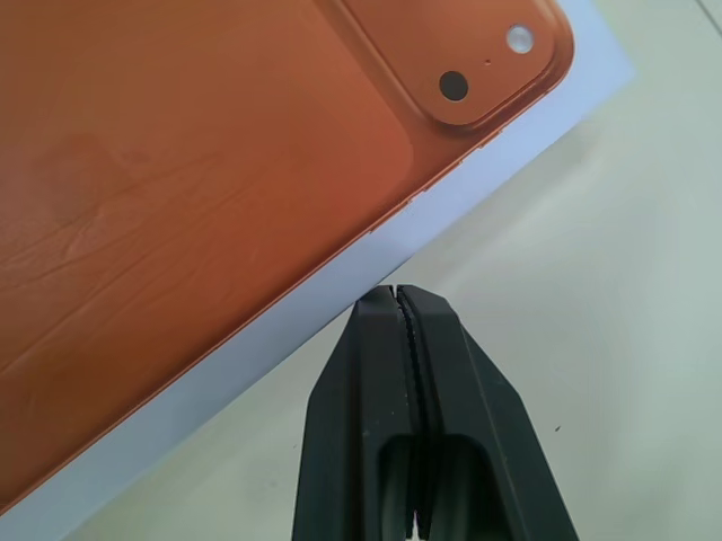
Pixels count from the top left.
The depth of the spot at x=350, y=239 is 4 inches.
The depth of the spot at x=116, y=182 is 4 inches.
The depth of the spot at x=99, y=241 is 4 inches.
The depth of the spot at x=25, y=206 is 4 inches.
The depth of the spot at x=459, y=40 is 4 inches.
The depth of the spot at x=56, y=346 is 4 inches.
